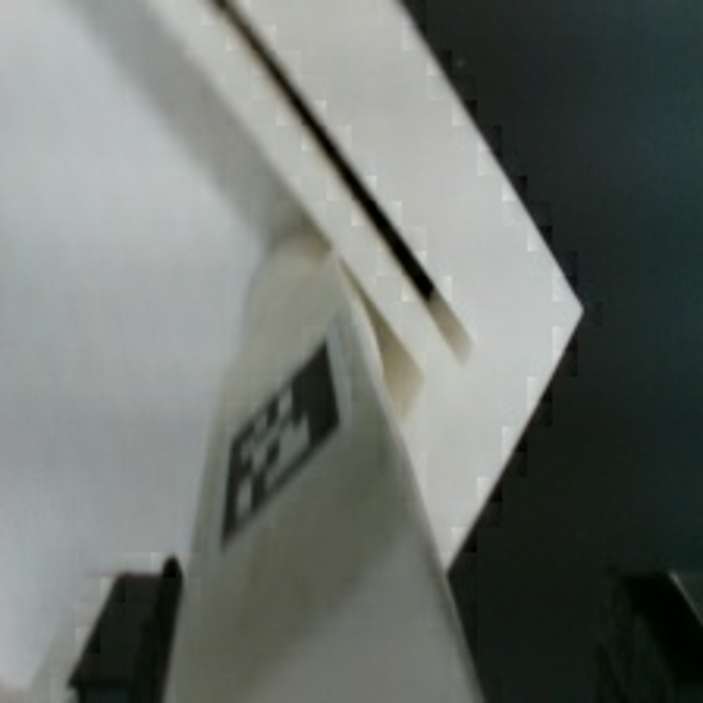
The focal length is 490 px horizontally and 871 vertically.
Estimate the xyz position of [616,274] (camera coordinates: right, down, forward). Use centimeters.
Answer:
(8.0, -1.2, 15.3)

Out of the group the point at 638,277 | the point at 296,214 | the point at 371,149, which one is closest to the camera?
the point at 371,149

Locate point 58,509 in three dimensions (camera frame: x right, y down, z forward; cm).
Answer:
(-8.5, 2.6, 14.1)

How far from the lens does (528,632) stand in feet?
0.590

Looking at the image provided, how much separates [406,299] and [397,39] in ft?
0.106

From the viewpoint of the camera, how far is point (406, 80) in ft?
0.342

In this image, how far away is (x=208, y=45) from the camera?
97mm

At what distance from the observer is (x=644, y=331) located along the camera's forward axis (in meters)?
0.159

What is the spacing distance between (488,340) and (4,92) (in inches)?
4.70

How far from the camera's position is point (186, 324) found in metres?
0.135

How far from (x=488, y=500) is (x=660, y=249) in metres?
0.069

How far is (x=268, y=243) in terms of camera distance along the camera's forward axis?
0.134m

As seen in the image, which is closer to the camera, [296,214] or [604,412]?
[296,214]

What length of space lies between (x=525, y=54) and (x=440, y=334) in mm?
52

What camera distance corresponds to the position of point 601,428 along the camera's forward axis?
0.165 meters

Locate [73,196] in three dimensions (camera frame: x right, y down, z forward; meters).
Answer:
(-0.070, -0.021, 0.124)

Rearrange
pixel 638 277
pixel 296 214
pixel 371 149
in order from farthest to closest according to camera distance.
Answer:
pixel 638 277
pixel 296 214
pixel 371 149

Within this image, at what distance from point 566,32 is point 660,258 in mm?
53

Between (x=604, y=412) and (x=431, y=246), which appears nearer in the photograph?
(x=431, y=246)

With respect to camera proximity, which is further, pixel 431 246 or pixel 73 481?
pixel 73 481

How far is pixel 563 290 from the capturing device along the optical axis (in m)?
0.121

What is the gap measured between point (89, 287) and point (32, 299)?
0.014 metres

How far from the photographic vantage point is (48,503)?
0.140 m
